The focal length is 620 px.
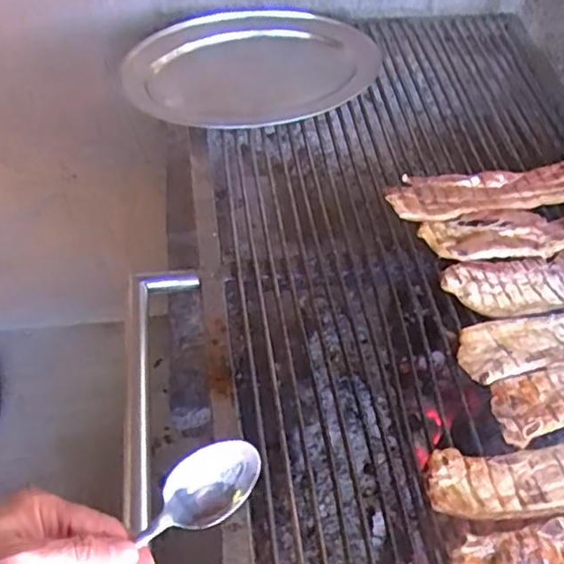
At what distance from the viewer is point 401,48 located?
3.394 feet

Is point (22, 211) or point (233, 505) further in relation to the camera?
point (22, 211)

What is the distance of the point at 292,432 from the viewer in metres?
0.725

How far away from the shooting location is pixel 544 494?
0.569 meters

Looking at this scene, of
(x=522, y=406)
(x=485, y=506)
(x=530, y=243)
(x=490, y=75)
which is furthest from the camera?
(x=490, y=75)

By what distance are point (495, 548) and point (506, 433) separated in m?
0.107

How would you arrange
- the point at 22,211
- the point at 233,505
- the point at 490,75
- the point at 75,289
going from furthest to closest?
the point at 75,289 → the point at 22,211 → the point at 490,75 → the point at 233,505

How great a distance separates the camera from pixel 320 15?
1.010m

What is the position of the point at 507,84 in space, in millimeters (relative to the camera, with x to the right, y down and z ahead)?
(374, -329, 1024)

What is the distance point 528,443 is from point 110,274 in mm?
1121

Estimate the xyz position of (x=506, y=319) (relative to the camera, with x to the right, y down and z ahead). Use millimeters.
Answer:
(245, 41, 683)

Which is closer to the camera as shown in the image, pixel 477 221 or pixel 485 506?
pixel 485 506

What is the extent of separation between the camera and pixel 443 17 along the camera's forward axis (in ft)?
3.485

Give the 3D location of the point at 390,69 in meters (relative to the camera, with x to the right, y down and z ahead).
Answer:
(0.180, -0.353, 1.022)

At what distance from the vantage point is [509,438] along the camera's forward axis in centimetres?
59.5

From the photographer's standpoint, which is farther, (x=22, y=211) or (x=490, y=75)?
(x=22, y=211)

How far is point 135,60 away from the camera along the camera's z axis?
2.895ft

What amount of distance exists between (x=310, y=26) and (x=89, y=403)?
107.0 centimetres

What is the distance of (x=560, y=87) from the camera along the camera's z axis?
0.981m

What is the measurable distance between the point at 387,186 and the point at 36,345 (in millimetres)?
1135

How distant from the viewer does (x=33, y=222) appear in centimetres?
136.6

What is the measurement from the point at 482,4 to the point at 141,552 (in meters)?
1.025

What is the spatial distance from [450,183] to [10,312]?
115.9cm
